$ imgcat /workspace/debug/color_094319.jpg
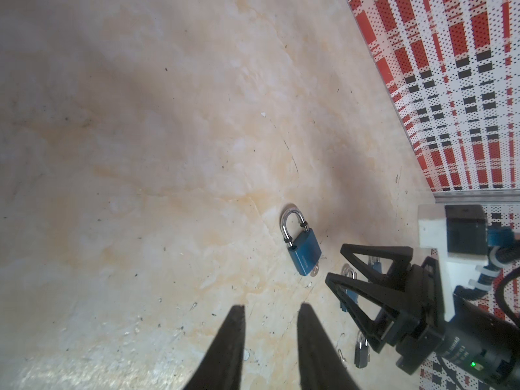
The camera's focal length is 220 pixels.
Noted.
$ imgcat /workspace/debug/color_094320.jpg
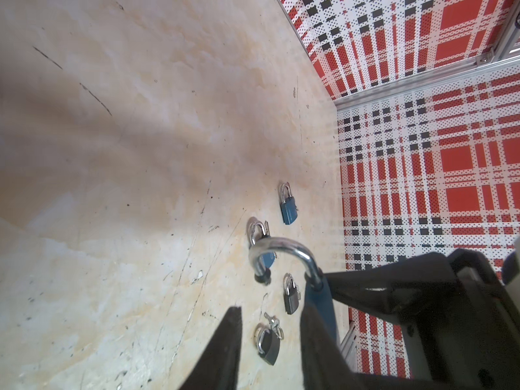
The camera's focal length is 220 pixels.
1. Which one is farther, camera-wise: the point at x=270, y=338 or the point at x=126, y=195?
The point at x=270, y=338
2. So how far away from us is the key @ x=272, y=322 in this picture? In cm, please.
31.7 centimetres
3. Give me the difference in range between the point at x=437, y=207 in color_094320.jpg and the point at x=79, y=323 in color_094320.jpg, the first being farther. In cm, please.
50.6 centimetres
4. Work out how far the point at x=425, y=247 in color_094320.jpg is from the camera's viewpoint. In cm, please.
65.5 centimetres
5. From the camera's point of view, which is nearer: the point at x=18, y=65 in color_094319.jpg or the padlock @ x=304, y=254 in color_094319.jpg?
The point at x=18, y=65 in color_094319.jpg
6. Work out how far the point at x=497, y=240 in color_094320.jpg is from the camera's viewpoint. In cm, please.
56.7 centimetres
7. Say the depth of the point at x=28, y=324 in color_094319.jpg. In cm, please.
13.9 centimetres
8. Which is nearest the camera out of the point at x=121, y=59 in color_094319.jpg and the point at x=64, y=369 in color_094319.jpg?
The point at x=64, y=369 in color_094319.jpg
